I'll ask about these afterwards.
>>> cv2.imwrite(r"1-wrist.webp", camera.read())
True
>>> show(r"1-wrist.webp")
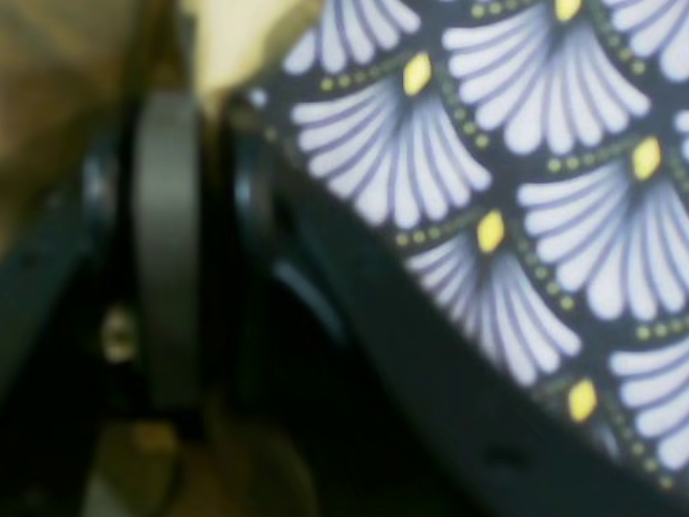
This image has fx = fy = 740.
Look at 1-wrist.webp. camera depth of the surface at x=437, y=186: 0.14 m.
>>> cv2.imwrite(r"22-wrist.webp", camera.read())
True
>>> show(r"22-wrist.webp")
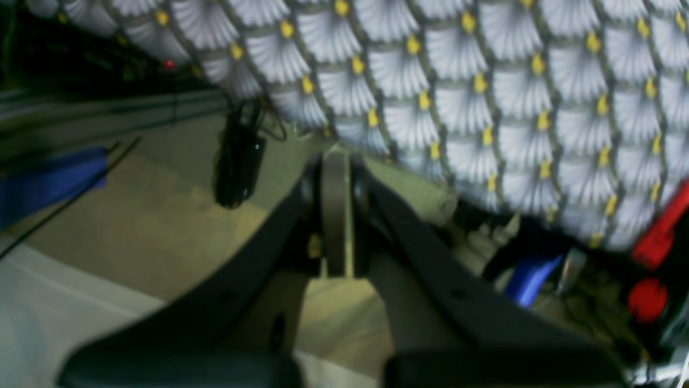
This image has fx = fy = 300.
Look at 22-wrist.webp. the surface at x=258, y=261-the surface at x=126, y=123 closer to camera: The surface at x=258, y=261.
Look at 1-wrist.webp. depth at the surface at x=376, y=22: 0.14 m.
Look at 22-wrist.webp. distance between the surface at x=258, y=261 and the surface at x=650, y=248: 0.24 m.
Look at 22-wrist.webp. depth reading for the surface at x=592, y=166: 0.16 m.
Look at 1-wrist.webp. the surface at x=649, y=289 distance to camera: 0.15 m.
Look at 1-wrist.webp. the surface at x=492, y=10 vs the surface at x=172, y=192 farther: The surface at x=492, y=10.
